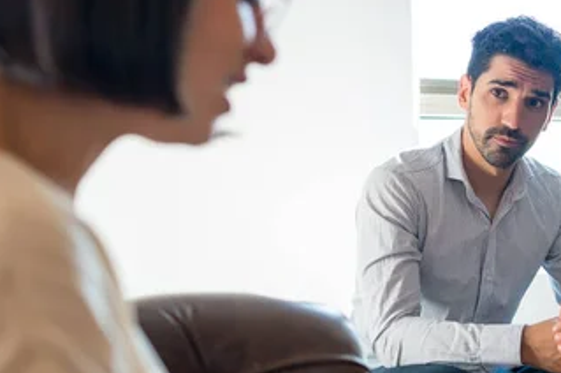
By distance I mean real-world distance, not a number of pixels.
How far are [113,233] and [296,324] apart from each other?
118 centimetres

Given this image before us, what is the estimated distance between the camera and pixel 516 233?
6.85ft

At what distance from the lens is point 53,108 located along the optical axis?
22.2 inches

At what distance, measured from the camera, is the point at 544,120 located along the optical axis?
210 centimetres

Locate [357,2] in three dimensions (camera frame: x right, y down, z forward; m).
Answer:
(0.22, -0.52, 2.48)

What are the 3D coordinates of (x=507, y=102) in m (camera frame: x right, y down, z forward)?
(0.53, -0.20, 2.06)

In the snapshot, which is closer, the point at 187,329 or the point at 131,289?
the point at 187,329

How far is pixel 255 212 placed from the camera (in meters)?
2.34

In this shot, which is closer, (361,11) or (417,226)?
(417,226)

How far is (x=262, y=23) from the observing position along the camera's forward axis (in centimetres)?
68

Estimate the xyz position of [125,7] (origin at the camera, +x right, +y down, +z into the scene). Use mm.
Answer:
(-92, -106, 517)

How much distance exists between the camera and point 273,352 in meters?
1.08

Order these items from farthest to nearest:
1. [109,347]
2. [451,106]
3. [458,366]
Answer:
[451,106] > [458,366] > [109,347]

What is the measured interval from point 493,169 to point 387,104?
49 centimetres

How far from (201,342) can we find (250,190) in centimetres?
127

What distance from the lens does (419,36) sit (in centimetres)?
284

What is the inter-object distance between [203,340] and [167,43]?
607 millimetres

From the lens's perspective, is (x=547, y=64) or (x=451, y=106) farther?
(x=451, y=106)

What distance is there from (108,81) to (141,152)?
5.61 feet

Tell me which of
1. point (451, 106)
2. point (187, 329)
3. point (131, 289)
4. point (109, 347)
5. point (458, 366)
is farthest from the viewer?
point (451, 106)

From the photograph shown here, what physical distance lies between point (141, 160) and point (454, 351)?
0.93 meters

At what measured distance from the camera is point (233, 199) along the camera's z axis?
2.31 m

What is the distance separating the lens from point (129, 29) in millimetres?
520
